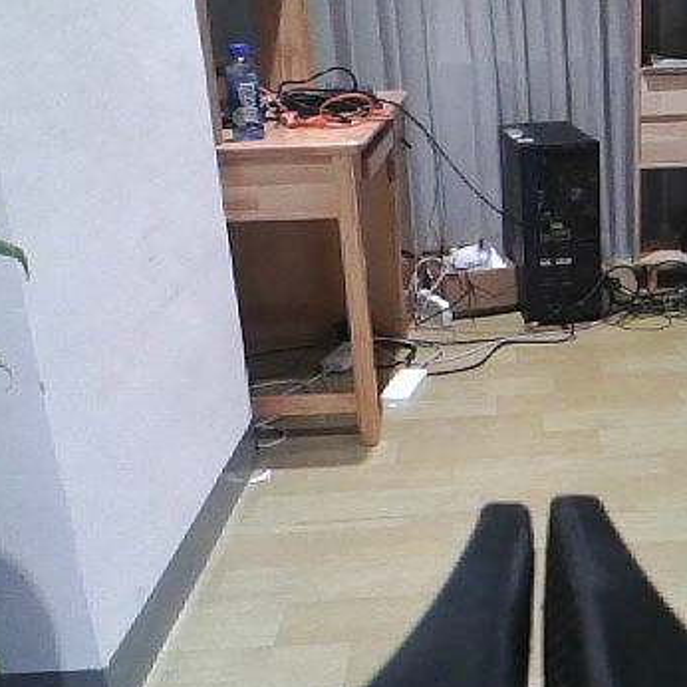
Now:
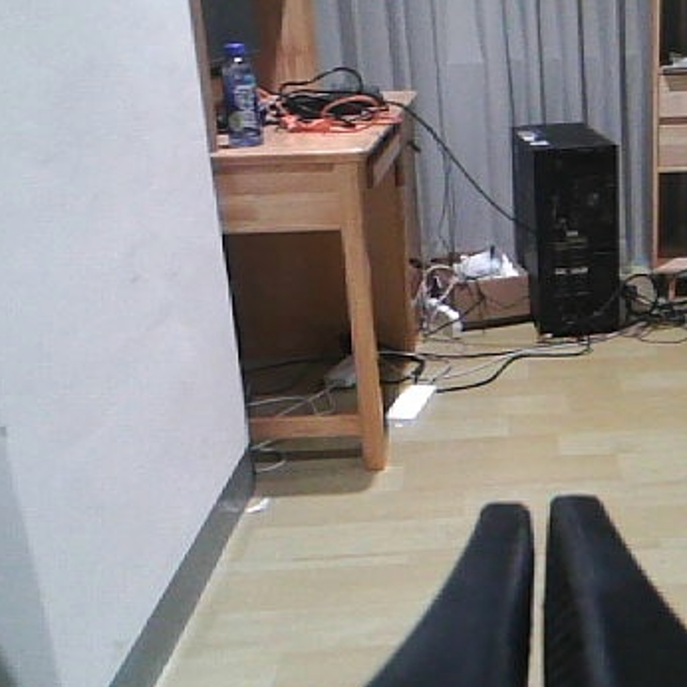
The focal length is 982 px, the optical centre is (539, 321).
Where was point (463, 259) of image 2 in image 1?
[453, 251]
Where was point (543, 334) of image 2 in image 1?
[529, 322]
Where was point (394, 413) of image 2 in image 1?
[387, 395]
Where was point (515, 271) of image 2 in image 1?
[502, 262]
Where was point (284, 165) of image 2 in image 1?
[285, 157]
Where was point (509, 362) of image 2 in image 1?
[497, 348]
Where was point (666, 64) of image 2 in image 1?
[646, 65]
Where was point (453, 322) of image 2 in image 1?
[444, 311]
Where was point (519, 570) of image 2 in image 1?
on the gripper
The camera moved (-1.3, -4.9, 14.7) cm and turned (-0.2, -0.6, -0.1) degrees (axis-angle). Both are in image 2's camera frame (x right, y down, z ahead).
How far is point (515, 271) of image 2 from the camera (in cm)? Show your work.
In image 1: (502, 262)
Lens distortion: small
With the camera's turn undone = (502, 262) rotated by (0.2, 0.6, 0.1) degrees = (512, 259)
Shift in y = 259 − 271 = -12 px
Pixels from centre = 259 − 321 = -62 px
Depth = (focal length × move down − pixels from centre × move ahead) / shift = (982 × (-4.9) − (-62) × 14.7) / (-12) = (-4811.8 − (-911.4)) / (-12) = -3900.4 / (-12) = 325.0 cm
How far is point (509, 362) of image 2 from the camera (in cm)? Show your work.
In image 1: (497, 348)
Lens distortion: small
With the camera's turn undone = (497, 348) rotated by (0.2, 0.6, 0.1) degrees = (507, 344)
Shift in y = 344 − 362 = -18 px
Pixels from centre = 344 − 321 = 23 px
Depth = (focal length × move down − pixels from centre × move ahead) / shift = (982 × (-4.9) − 23 × 14.7) / (-18) = (-4811.8 − 338.1) / (-18) = -5149.9 / (-18) = 286.1 cm
